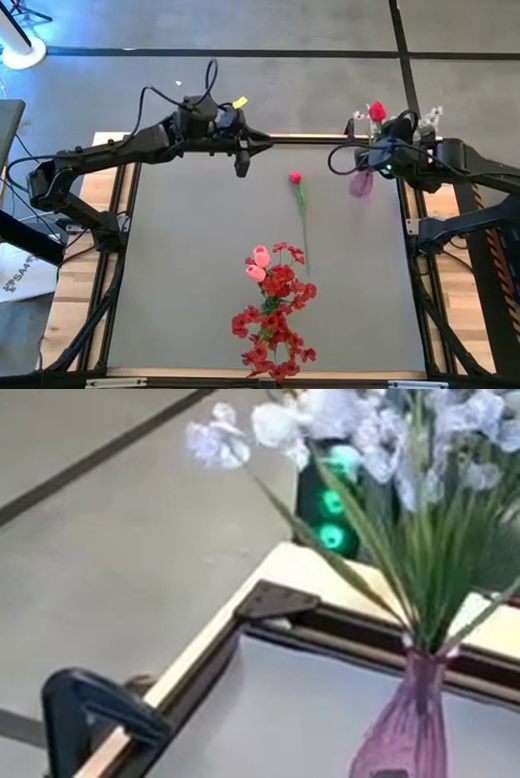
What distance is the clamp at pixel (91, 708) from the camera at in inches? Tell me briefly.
That's 22.0 inches.
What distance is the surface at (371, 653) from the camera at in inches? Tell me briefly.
That's 25.7 inches.
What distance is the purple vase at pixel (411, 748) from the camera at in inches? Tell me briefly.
That's 18.7 inches.
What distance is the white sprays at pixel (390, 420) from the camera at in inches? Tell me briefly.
That's 14.7 inches.
